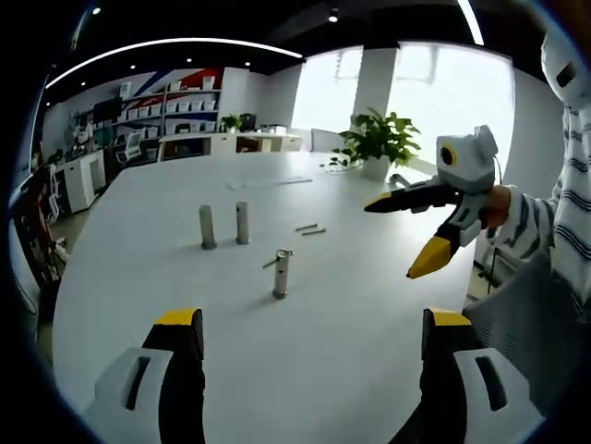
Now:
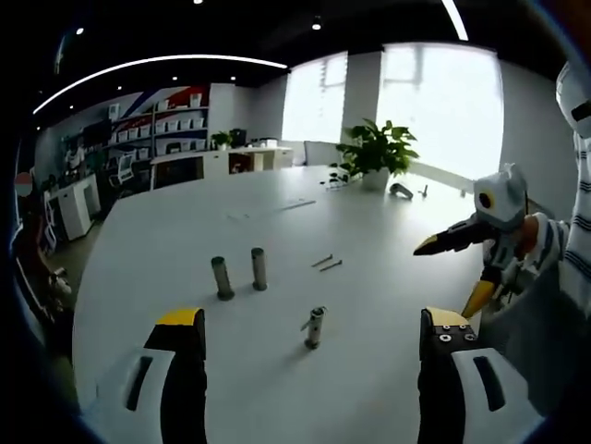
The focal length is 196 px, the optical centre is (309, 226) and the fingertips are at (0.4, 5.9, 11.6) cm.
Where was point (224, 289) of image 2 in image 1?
[208, 239]
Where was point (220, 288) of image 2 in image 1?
[204, 238]
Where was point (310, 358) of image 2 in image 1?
[278, 305]
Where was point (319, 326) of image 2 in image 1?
[284, 269]
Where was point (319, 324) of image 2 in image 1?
[284, 267]
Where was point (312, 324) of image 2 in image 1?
[277, 266]
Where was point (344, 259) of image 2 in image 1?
[329, 228]
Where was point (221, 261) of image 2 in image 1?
[207, 210]
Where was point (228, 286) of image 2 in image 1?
[212, 236]
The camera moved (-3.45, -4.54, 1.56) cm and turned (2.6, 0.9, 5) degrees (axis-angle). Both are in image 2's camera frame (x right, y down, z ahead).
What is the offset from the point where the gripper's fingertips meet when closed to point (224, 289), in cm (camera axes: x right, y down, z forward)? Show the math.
Same point in image 1: (208, 239)
Lens distortion: too large to triangulate
Estimated depth ≈ 24.9 cm
Right of the camera ≈ -12.0 cm
Down from the camera ≈ 8.8 cm
From the fingertips = (right, down, depth) - fingertips = (-12.0, 8.8, 24.9) - (0.4, 5.9, 11.6) = (-12.4, 2.9, 13.3) cm
Between the fingers? no
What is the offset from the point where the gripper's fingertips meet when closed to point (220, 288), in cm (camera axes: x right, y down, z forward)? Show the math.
Same point in image 1: (204, 238)
Lens distortion: too large to triangulate
Estimated depth ≈ 24.6 cm
Right of the camera ≈ -12.6 cm
Down from the camera ≈ 8.6 cm
From the fingertips = (right, down, depth) - fingertips = (-12.6, 8.6, 24.6) - (0.4, 5.9, 11.6) = (-13.0, 2.7, 13.0) cm
Between the fingers? no
